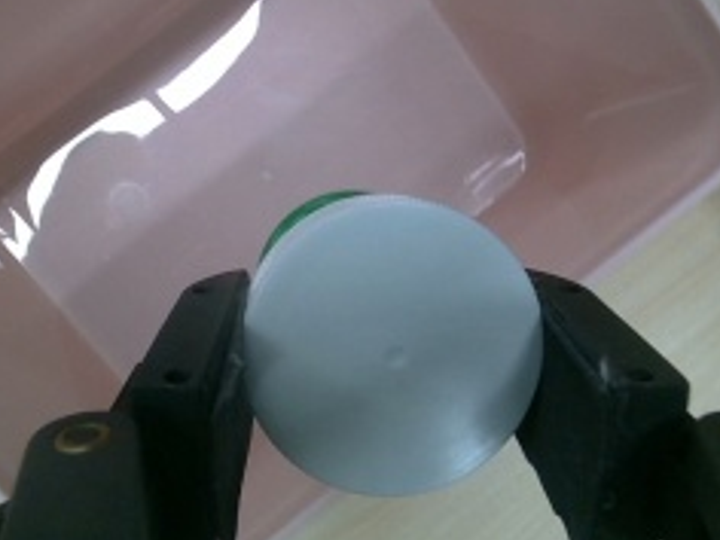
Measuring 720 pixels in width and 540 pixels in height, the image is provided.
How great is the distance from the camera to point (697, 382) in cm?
33.3

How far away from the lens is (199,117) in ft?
0.90

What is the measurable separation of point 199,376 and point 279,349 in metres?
0.02

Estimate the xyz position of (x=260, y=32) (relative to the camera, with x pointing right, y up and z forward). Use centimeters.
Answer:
(-4.2, 10.0, 27.6)

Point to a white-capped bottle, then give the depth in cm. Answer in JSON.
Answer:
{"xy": [392, 340], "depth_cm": 8.8}

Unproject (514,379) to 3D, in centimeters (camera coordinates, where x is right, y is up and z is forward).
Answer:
(2.1, -1.5, 9.1)

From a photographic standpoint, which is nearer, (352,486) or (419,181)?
(352,486)

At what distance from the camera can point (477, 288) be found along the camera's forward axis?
9.0cm

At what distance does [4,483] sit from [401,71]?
219 millimetres

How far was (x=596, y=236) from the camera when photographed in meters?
0.20

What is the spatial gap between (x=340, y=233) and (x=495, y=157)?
0.23 meters

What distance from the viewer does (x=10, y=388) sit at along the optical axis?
7.63 inches

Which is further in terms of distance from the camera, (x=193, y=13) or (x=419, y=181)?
(x=419, y=181)

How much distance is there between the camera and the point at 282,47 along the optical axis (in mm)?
279

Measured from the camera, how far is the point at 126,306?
0.27 meters

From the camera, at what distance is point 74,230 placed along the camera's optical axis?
26.7 cm

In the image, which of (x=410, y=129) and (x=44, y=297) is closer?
(x=44, y=297)

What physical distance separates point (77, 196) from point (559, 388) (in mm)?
233
